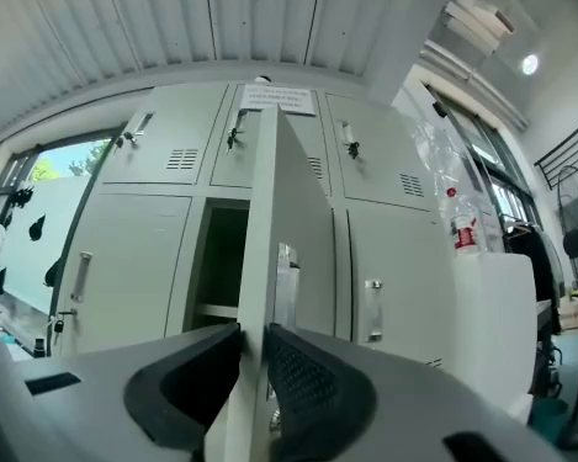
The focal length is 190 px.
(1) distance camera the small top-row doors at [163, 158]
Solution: around 37.0 centimetres
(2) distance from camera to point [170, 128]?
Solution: around 40.6 centimetres
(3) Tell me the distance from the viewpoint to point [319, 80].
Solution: around 129.6 centimetres
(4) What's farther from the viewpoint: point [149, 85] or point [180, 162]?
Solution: point [149, 85]
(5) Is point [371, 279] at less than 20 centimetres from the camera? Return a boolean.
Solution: false
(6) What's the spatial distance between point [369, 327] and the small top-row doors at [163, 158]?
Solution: around 57.4 centimetres
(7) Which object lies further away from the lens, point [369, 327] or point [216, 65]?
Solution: point [216, 65]
